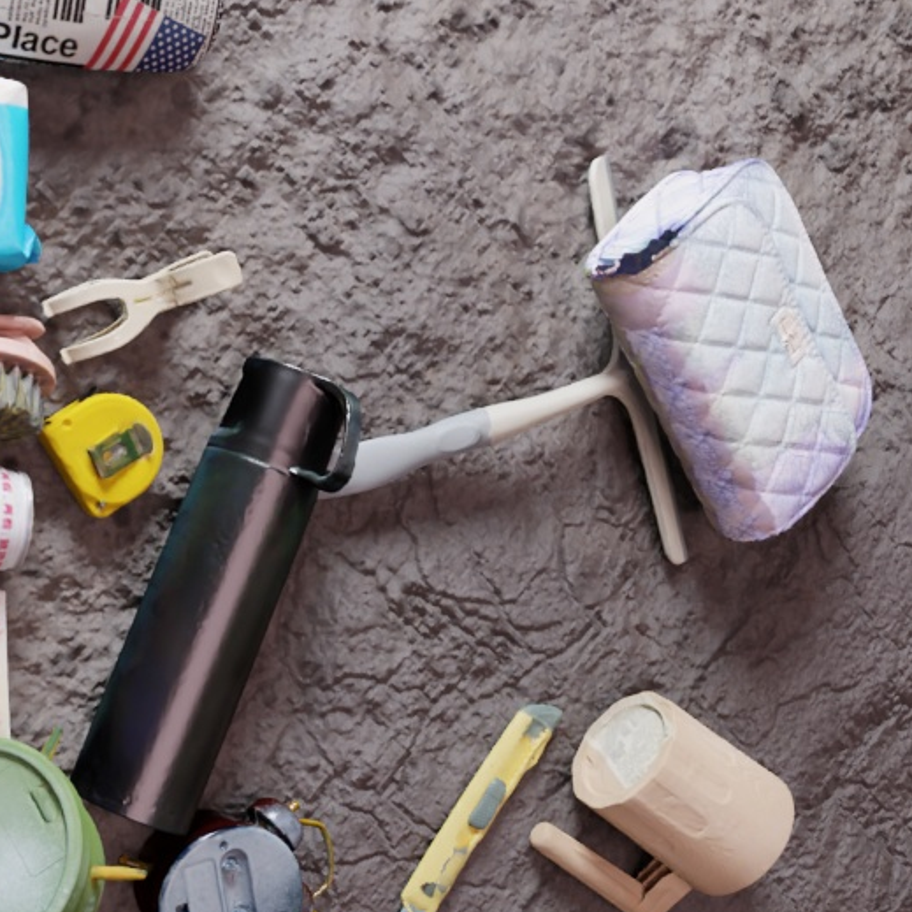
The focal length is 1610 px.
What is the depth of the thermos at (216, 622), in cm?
82.2
